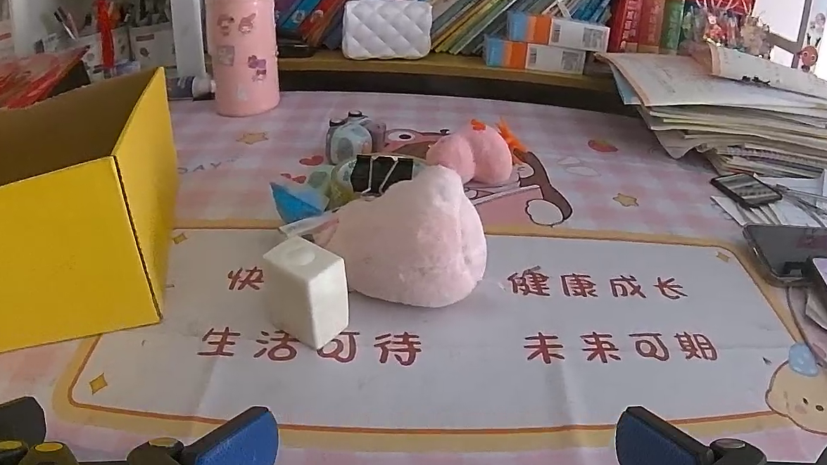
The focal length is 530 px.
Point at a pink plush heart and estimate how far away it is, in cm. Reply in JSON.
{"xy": [418, 249], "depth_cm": 30.2}
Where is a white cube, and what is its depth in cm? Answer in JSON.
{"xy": [307, 291], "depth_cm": 28.0}
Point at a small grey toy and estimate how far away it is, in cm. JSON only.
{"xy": [351, 136], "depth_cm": 48.3}
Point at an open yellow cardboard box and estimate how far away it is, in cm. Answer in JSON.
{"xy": [34, 249], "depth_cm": 24.4}
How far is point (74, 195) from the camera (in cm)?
23.8
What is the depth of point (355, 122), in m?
0.50
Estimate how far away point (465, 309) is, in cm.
34.6
